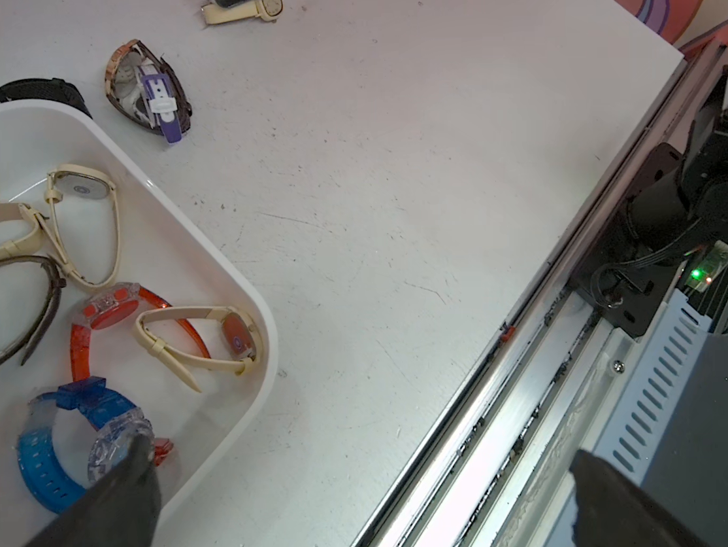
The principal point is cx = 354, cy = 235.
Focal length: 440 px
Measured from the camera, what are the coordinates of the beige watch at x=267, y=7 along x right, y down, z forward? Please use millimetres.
[-85, -197, 408]
